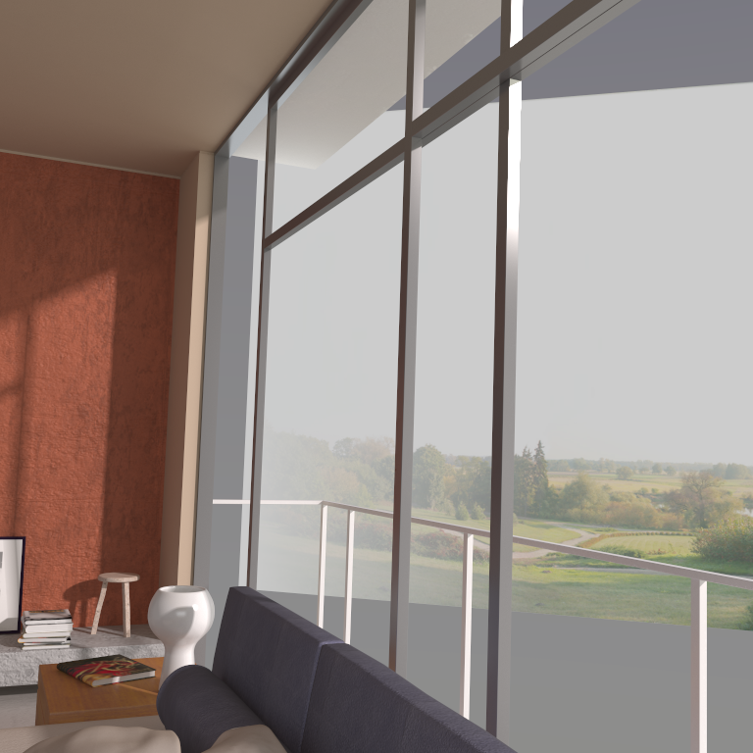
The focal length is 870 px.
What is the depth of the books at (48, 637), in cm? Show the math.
Edge pixels: (17, 639), (70, 636)
Real span ≈ 29.5 cm
Span in the image = √((70 - 17)² + (639 - 636)²) = 53 px
Depth = focal length · real span / span in the image = 870 · 29.5 / 53 = 484.2 cm
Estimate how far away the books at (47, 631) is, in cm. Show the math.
Edge pixels: (24, 631), (72, 629)
Real span ≈ 26.6 cm
Span in the image = √((72 - 24)² + (631 - 629)²) = 48 px
Depth = focal length · real span / span in the image = 870 · 26.6 / 48 = 482.1 cm
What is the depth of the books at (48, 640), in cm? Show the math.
Edge pixels: (17, 641), (70, 639)
Real span ≈ 29.9 cm
Span in the image = √((70 - 17)² + (641 - 639)²) = 53 px
Depth = focal length · real span / span in the image = 870 · 29.9 / 53 = 490.8 cm
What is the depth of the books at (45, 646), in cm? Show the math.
Edge pixels: (21, 647), (69, 645)
Real span ≈ 27.0 cm
Span in the image = √((69 - 21)² + (647 - 645)²) = 48 px
Depth = focal length · real span / span in the image = 870 · 27.0 / 48 = 489.4 cm
